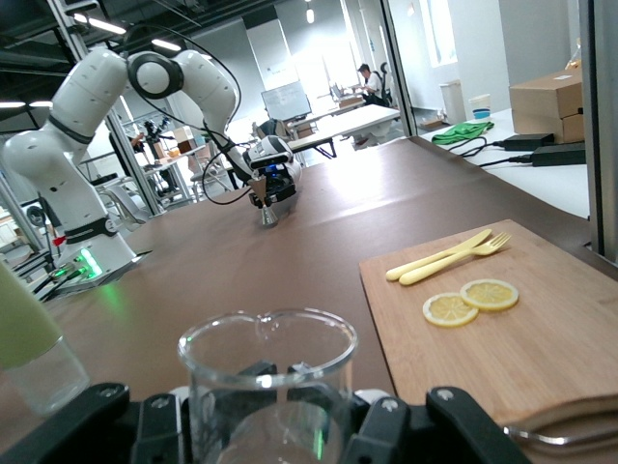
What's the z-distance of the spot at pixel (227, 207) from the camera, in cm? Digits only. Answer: 135.9
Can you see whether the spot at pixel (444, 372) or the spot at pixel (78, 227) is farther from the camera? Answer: spot at pixel (78, 227)
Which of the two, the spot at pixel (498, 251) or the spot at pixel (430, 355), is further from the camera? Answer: spot at pixel (498, 251)
